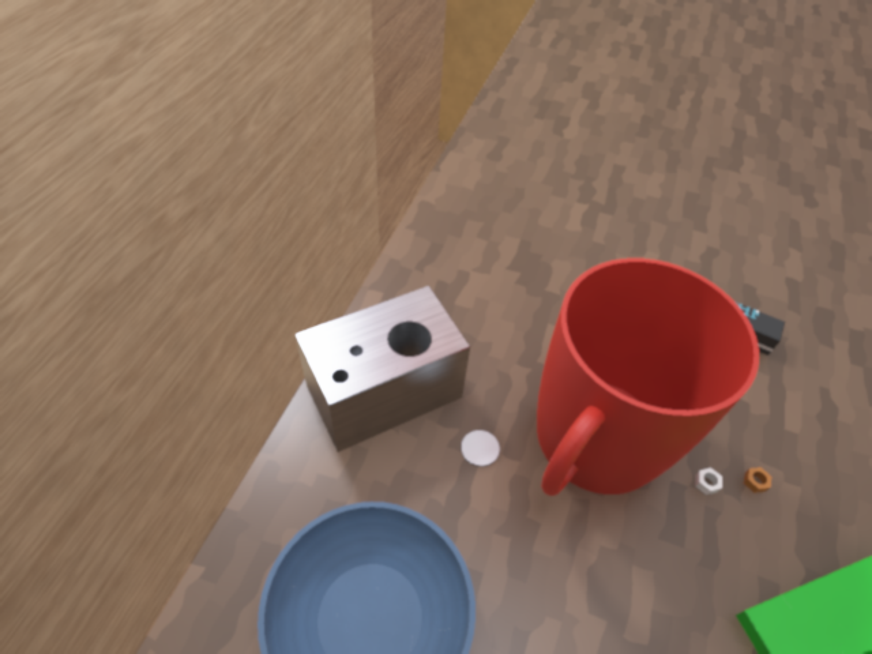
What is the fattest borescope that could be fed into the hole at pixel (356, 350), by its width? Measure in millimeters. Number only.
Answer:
8
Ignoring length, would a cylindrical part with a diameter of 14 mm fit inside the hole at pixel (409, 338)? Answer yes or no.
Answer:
Yes
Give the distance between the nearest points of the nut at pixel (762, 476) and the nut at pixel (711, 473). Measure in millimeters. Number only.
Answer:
16
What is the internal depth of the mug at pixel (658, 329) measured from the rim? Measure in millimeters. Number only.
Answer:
107
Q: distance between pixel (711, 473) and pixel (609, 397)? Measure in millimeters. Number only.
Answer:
135
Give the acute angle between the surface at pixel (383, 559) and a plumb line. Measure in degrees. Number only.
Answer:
64
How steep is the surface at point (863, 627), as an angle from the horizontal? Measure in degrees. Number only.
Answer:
0
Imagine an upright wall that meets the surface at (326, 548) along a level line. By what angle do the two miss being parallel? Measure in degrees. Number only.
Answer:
50
